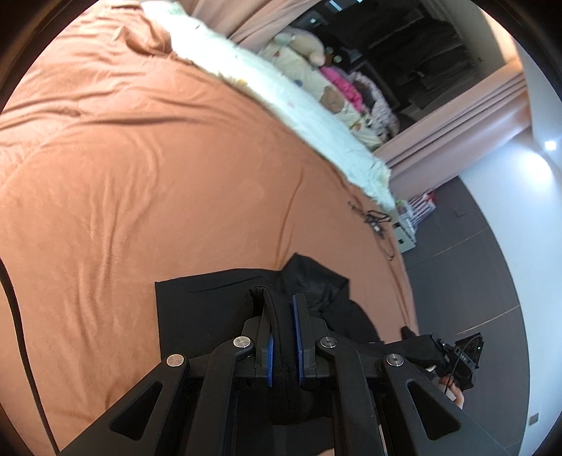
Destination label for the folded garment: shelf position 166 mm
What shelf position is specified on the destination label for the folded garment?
166 mm
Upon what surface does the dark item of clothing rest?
An orange-brown fabric cover
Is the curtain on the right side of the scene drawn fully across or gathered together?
Gathered together
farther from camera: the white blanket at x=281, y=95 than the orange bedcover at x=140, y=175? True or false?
true
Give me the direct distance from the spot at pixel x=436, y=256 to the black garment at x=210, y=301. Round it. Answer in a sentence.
The spot at pixel x=436, y=256 and the black garment at x=210, y=301 are 79 inches apart.
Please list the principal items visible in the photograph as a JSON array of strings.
["black garment", "orange-brown cover", "pale whitish cloth", "pinkish curtain", "black gripper", "hand"]
